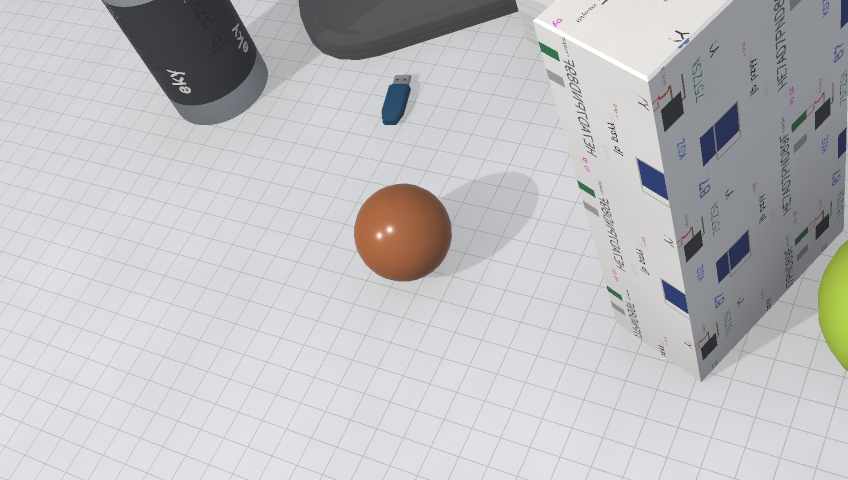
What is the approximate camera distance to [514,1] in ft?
1.758

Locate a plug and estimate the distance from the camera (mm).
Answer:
(396, 100), 523 mm

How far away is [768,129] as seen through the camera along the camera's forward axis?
0.338 meters

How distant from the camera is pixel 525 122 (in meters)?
0.500

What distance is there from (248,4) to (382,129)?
132mm

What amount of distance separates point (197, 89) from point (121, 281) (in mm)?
98

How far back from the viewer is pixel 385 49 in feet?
1.797

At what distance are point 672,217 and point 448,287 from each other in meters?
0.151

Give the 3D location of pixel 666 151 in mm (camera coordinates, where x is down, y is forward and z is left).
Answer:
(-24, 303, -65)

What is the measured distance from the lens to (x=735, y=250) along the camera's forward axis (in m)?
0.367

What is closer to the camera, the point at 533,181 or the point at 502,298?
the point at 502,298

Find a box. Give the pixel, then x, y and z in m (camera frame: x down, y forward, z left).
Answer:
(702, 155), at (-0.024, 0.318, -0.079)

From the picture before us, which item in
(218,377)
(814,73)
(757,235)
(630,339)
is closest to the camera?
(814,73)

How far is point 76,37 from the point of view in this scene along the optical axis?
627 mm

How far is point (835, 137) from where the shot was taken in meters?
0.375

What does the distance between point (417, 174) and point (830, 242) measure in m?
0.176

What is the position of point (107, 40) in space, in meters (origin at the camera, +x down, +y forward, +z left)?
(-0.109, 0.618, 0.174)

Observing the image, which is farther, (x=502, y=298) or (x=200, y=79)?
(x=200, y=79)

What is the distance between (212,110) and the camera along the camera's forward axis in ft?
1.795
